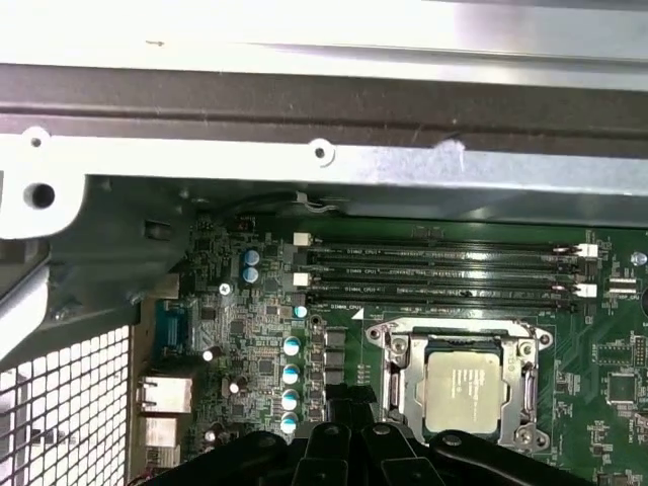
Give me the depth of point (x=412, y=236). Give it in centimetres. A rough figure will do. Use a full sentence.
The camera sees point (x=412, y=236) at a depth of 22 cm.
Of point (x=399, y=284) and point (x=261, y=466), is the latter farther from the camera?
no
Point (x=531, y=400) from point (x=399, y=284), distance? Give it in centimetres. A rough figure will do. Use a full sentence.
Measured in 3D, the distance from point (x=531, y=400) to point (x=399, y=284) is 9 cm.
Point (x=187, y=113) — depth? Give it in centimetres. A rough figure will do. Use a full sentence.
From where the picture was taken, point (x=187, y=113) is about 7 cm away.
So how far away from us is point (x=28, y=247) in this picture? Give it in centimetres. A rough figure will do. Use a full sentence.
The distance between the lens and point (x=28, y=247) is 8 cm.
Which is farther from the spot the photo was taken from, point (x=394, y=92) or point (x=531, y=400)? Use a full sentence.
Of point (x=394, y=92) and point (x=531, y=400), the one with the larger depth is point (x=531, y=400).
